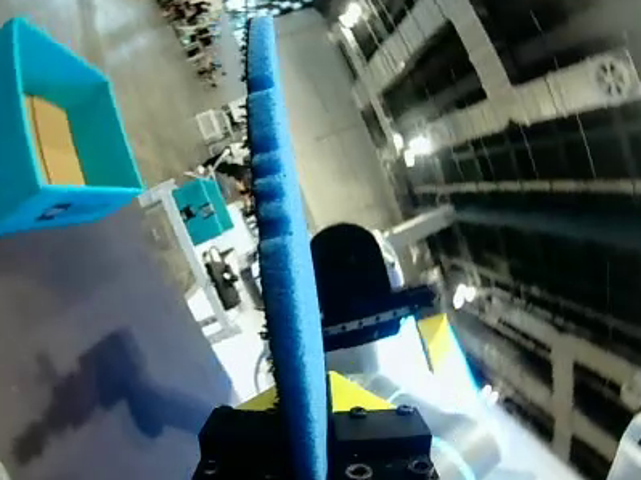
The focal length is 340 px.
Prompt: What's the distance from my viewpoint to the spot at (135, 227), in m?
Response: The depth is 0.848 m.

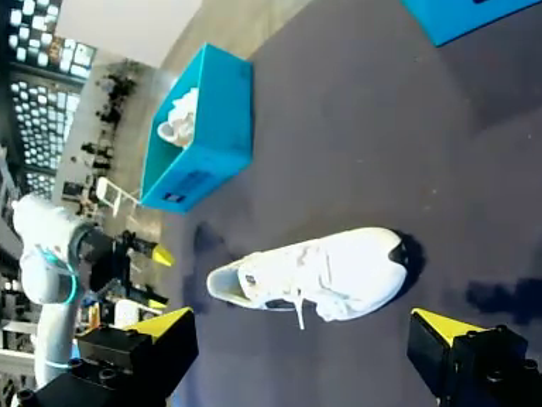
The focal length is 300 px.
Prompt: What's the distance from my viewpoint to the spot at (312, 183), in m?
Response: The depth is 0.465 m.

